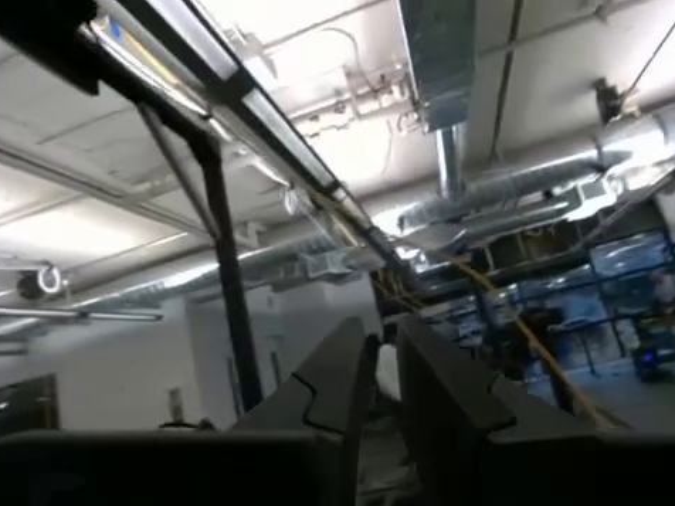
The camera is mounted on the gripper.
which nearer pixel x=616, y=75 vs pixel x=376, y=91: pixel x=376, y=91
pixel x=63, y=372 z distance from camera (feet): 18
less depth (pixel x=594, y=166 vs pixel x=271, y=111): pixel x=271, y=111
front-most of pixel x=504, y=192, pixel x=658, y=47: pixel x=658, y=47
